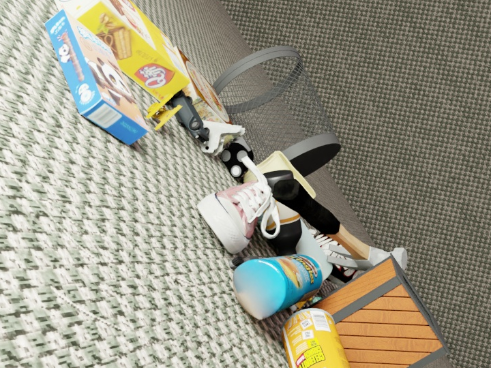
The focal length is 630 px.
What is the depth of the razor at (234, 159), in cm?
118.8
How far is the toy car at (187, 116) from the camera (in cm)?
102.6
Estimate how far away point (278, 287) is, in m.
0.80
